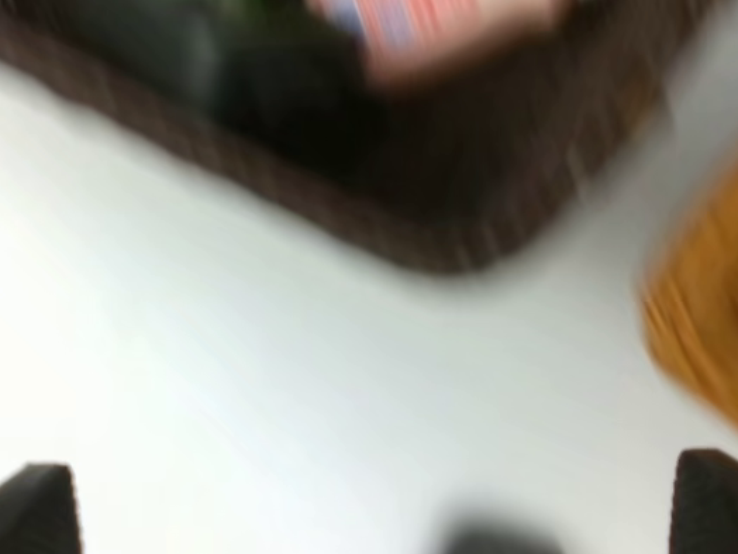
Seen from the camera, of pixel (465, 229) and pixel (242, 417) the further one is pixel (242, 417).
From the lens, pixel (151, 498) is about 12.9 inches away.
Pixel (151, 498) lies at a distance from pixel (195, 331) of about 2.6 inches.
The camera's distance to pixel (613, 429) comes out to 12.7 inches.
